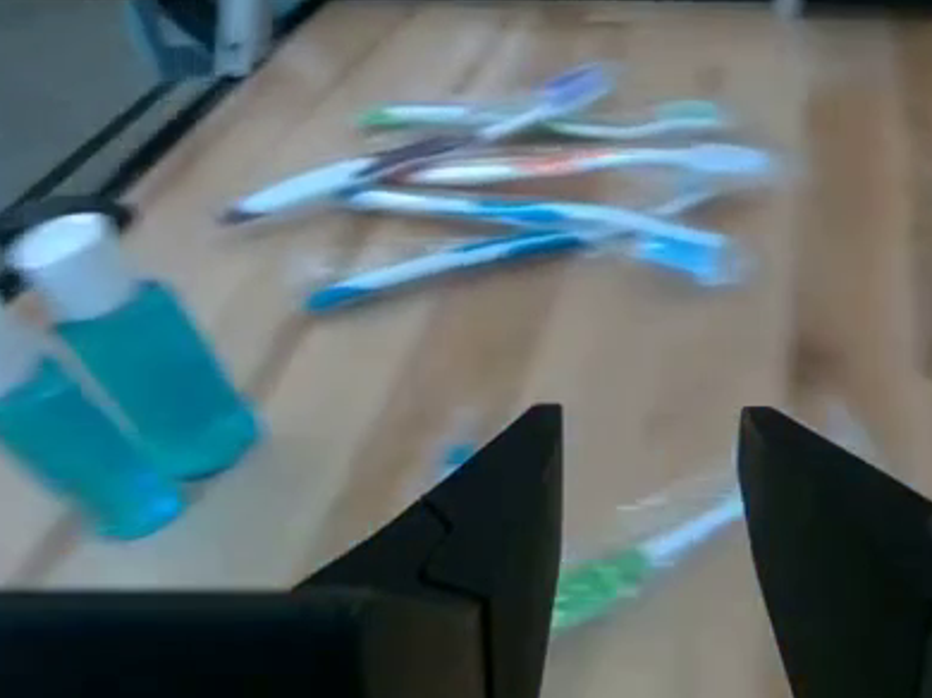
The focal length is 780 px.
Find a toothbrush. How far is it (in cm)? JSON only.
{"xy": [569, 94], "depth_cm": 36.1}
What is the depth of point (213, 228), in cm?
35.2
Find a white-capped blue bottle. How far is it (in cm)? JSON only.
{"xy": [130, 333], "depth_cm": 21.3}
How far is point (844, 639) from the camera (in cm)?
7.2
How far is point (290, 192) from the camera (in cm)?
34.0
